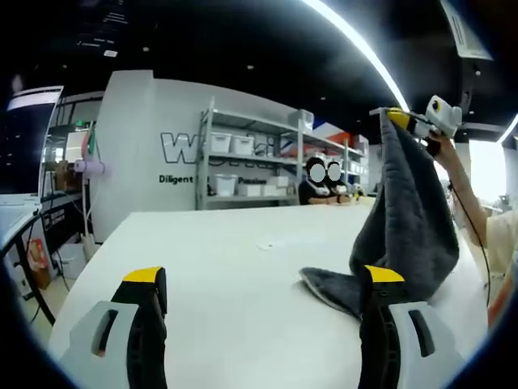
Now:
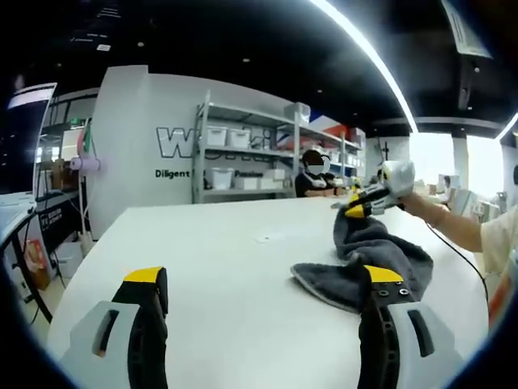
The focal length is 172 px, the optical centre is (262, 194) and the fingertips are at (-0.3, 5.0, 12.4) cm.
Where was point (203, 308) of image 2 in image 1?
[207, 311]
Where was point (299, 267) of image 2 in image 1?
[307, 270]
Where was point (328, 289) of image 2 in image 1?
[332, 293]
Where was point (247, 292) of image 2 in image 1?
[252, 297]
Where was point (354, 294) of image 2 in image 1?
[356, 297]
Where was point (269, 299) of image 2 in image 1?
[275, 303]
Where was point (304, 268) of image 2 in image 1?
[311, 271]
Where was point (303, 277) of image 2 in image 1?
[309, 280]
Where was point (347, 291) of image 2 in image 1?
[351, 295]
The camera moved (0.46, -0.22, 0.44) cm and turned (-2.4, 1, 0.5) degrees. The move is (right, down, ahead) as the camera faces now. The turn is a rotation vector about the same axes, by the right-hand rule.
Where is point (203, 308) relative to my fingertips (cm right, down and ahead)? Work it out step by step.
In image 1: (207, 311)
Lens distortion: too large to triangulate
Depth by eye ≈ 18.5 cm
Right of the camera ≈ -7.9 cm
Down from the camera ≈ 15.4 cm
From the fingertips = (right, down, depth) − fingertips = (-7.9, 15.4, 18.5) − (-0.3, 5.0, 12.4) = (-7.6, 10.4, 6.1) cm
Between the fingers? no
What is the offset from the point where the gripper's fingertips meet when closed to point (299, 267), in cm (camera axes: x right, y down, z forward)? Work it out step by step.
In image 1: (307, 270)
Lens distortion: small
Corrected for the turn = (307, 270) rotated by (2.4, -1, -0.5) degrees = (304, 261)
Disparity in y = 261 − 267 = -6 px, too small to triangulate
Depth by eye ≈ 26.6 cm
Right of the camera ≈ 6.4 cm
Down from the camera ≈ 12.2 cm
From the fingertips = (right, down, depth) − fingertips = (6.4, 12.2, 26.6) − (-0.3, 5.0, 12.4) = (6.7, 7.2, 14.2) cm
Between the fingers? no
